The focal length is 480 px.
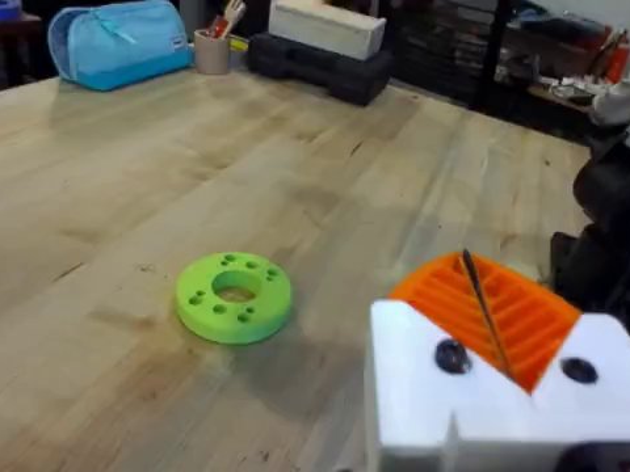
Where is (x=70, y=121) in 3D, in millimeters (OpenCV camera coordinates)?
(-293, -138, 600)

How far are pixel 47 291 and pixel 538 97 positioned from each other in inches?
55.43

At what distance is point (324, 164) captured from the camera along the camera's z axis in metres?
0.618

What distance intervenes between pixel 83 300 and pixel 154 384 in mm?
98

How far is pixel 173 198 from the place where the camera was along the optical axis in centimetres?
49.8

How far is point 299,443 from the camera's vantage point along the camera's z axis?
299 millimetres

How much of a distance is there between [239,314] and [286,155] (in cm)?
31.2

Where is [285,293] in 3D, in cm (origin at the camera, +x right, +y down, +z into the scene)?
(-2.3, 4.5, 38.1)

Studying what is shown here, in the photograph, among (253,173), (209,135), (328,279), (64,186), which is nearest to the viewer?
(328,279)

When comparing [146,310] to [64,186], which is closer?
[146,310]

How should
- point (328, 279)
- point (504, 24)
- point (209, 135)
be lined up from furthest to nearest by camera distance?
point (504, 24) → point (209, 135) → point (328, 279)

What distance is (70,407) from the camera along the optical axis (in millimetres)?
299

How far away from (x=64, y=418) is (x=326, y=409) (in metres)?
0.158

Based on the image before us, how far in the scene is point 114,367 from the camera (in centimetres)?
32.6

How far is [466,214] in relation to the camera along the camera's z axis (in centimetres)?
57.2

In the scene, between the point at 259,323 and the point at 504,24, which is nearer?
the point at 259,323

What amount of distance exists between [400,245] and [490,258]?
0.328ft

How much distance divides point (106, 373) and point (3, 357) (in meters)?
0.065

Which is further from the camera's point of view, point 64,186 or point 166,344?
point 64,186

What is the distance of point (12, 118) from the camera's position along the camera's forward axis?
0.580 metres

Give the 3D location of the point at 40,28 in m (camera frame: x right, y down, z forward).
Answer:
(-0.668, -0.508, 1.223)

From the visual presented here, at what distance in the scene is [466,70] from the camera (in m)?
1.672

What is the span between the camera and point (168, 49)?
76.8cm
